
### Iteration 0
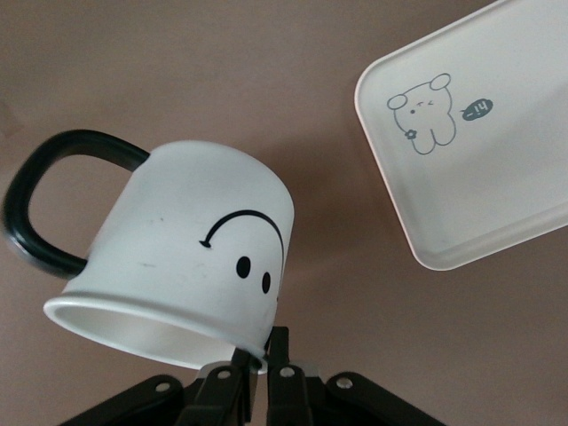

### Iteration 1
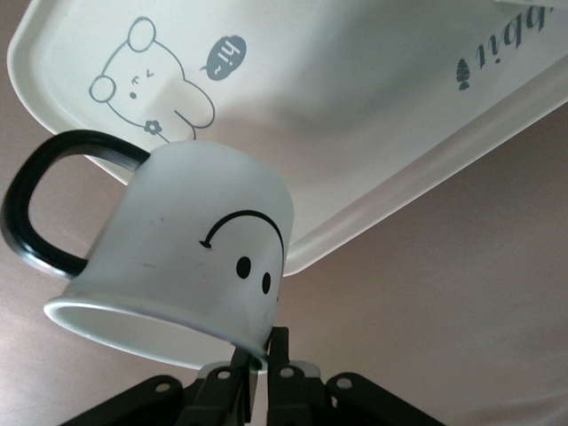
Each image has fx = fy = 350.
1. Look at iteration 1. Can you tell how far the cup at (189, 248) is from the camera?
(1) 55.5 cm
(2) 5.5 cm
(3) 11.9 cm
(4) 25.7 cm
(3) 11.9 cm
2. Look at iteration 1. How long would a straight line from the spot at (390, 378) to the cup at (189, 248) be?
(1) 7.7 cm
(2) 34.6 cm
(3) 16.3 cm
(2) 34.6 cm
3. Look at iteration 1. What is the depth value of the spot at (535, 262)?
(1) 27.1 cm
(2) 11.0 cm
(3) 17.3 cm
(1) 27.1 cm
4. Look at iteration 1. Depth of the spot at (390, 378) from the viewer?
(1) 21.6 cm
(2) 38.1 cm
(2) 38.1 cm
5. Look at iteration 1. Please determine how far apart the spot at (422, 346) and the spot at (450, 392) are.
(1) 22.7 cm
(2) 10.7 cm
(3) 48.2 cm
(2) 10.7 cm
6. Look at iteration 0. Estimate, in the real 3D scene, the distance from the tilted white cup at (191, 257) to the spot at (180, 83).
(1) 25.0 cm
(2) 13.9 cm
(1) 25.0 cm
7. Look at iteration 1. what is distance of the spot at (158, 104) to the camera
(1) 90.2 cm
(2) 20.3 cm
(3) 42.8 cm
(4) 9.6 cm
(2) 20.3 cm
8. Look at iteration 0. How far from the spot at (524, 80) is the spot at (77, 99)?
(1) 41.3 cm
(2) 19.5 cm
(1) 41.3 cm
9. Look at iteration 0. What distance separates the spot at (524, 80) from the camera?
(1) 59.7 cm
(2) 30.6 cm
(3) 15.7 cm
(2) 30.6 cm
